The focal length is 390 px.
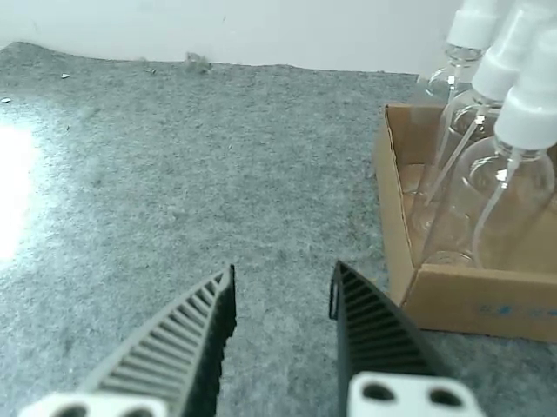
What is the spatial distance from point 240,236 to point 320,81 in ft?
0.662

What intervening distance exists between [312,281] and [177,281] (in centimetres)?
7.7

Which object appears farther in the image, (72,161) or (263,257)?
(72,161)

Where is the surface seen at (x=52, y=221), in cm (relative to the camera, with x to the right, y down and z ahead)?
(-14.8, 0.6, 26.0)

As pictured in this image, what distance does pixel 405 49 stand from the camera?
1.393ft

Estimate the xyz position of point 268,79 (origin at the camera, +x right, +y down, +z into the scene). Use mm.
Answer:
(-8, -127, 377)

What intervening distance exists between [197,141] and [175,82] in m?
0.096

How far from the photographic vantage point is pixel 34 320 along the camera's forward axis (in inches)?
8.17

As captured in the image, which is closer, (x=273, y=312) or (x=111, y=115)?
(x=273, y=312)

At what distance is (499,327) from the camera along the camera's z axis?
0.626ft

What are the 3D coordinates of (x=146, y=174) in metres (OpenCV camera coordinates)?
(-0.095, -0.027, 0.287)

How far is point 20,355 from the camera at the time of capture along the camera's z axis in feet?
0.636

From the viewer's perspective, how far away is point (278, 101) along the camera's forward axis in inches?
13.85

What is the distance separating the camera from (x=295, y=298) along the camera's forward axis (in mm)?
217

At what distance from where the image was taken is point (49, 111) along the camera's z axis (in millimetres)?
346

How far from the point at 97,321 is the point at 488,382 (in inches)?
7.63

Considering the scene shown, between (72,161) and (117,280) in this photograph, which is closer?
(117,280)

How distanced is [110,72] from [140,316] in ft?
0.918

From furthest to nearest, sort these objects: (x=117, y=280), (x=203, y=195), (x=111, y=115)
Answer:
(x=111, y=115)
(x=203, y=195)
(x=117, y=280)

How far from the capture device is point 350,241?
0.807 ft

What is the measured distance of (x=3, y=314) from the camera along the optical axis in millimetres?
210

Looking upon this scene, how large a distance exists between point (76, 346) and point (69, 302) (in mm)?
28

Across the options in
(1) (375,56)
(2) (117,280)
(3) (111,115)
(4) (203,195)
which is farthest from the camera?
(1) (375,56)
